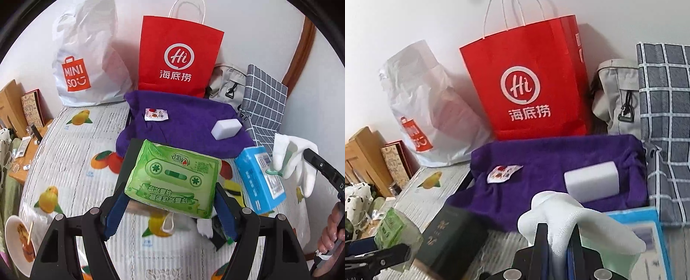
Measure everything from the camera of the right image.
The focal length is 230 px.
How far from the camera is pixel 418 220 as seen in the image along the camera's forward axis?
0.460 m

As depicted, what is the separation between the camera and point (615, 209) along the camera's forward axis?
0.307 metres

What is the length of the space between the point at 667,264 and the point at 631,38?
461mm

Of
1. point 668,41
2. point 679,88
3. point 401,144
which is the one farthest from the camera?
point 401,144

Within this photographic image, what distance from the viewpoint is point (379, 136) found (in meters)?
0.962

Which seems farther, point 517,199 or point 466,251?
point 517,199

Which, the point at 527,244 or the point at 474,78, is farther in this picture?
the point at 474,78

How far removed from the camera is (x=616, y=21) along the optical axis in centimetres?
42.7

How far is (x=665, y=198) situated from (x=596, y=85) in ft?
0.999

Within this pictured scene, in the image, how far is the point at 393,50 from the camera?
2.203 ft

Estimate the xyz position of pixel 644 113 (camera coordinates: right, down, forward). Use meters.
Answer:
(0.202, -0.048, 0.328)

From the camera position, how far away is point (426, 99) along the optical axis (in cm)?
47.7

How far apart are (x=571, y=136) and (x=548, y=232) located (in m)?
0.396

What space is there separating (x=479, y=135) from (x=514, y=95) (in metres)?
0.153

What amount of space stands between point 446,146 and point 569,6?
43.4cm

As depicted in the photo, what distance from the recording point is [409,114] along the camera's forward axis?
1.625 ft

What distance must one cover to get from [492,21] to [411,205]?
49.5 cm

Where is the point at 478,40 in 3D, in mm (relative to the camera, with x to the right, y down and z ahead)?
(-88, -209, 444)

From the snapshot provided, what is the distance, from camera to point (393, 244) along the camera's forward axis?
196 mm

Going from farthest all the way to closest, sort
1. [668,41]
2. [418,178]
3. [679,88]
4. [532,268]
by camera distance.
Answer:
[418,178] → [668,41] → [679,88] → [532,268]

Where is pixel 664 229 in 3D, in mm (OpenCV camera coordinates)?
(200, 120, 248)

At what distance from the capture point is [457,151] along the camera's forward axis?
1.830 ft

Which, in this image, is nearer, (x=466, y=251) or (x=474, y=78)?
(x=466, y=251)
